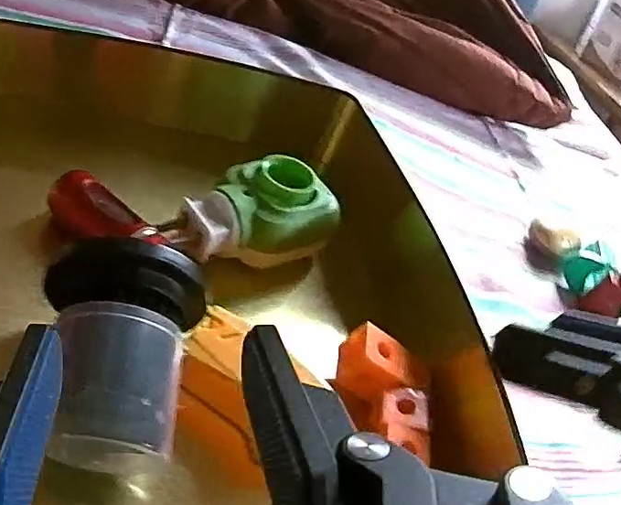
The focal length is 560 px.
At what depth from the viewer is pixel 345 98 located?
0.333 m

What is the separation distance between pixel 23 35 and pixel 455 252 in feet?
0.970

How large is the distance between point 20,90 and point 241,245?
6.43 inches

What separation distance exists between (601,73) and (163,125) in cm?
131.6

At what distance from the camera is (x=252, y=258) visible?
25.9 centimetres

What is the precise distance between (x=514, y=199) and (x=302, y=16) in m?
0.270

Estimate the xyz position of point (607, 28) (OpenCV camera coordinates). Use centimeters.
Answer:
(79.6, -51.5, 121.2)

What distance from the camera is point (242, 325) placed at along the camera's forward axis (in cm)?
20.8

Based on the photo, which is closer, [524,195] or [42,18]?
[42,18]

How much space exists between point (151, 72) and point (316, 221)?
132 millimetres

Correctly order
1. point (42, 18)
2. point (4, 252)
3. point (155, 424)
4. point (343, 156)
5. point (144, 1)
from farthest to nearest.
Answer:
point (144, 1)
point (42, 18)
point (343, 156)
point (4, 252)
point (155, 424)

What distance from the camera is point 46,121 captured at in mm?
285

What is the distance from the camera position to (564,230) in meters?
0.431

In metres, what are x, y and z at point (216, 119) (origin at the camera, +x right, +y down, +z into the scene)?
(-0.056, -0.080, 0.329)

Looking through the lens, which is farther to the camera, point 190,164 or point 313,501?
point 190,164

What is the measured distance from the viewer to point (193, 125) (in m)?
0.328

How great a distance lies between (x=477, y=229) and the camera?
40.6 centimetres

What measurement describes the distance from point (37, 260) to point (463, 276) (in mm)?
248

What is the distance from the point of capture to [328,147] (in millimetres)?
355

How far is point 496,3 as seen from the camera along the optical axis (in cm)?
65.7

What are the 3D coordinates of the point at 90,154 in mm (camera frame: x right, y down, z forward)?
(-117, -52, 281)

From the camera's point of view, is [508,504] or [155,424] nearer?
[508,504]

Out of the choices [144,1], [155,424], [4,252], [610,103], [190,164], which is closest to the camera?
[155,424]
